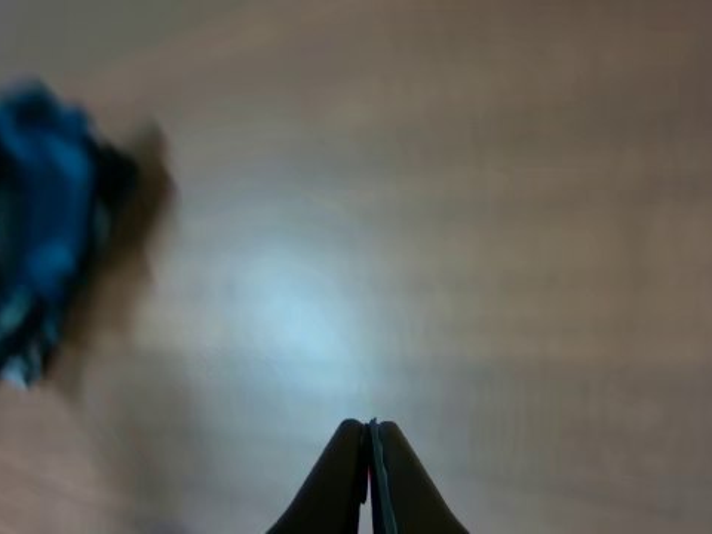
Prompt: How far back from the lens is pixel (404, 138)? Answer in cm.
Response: 41.4 cm.

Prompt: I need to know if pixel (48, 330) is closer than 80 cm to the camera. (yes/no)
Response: Yes.

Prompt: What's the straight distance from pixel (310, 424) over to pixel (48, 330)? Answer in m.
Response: 0.346 m.

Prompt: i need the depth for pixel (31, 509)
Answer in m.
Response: 0.506 m.

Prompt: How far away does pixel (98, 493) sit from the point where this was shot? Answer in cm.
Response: 46.7 cm.

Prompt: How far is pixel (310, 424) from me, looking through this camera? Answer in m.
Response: 0.380 m.

